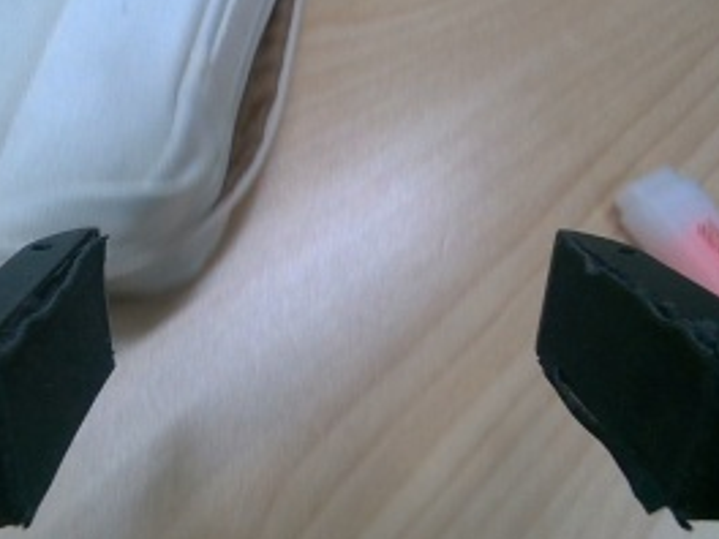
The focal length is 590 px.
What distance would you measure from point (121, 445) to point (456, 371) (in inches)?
3.55

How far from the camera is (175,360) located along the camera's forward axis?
151mm

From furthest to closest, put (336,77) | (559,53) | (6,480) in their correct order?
(559,53), (336,77), (6,480)

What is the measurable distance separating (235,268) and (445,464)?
0.08m

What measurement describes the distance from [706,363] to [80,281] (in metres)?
0.09

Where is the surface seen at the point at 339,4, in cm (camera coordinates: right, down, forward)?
(-0.8, -9.9, 22.2)

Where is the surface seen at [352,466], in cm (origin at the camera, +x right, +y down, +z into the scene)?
(-0.2, 5.0, 14.9)

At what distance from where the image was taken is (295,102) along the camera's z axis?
0.20 meters

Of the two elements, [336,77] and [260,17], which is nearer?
[260,17]

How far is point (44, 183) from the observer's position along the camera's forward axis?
0.13 m

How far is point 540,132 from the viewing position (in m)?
0.21

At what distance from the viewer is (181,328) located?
6.13 inches

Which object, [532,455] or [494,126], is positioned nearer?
[532,455]

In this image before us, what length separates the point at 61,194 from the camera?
13.3 centimetres

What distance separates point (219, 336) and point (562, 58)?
165 mm

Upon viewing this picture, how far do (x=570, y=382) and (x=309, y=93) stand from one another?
0.14 meters

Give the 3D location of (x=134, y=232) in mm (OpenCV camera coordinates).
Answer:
(-56, -9, 142)

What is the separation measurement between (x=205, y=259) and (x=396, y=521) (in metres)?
0.09

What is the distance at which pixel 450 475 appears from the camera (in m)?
0.15

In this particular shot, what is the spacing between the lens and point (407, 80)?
8.29 inches

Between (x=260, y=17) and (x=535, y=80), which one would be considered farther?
(x=535, y=80)

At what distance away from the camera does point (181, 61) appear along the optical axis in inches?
5.87

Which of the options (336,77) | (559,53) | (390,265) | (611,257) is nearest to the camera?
(611,257)
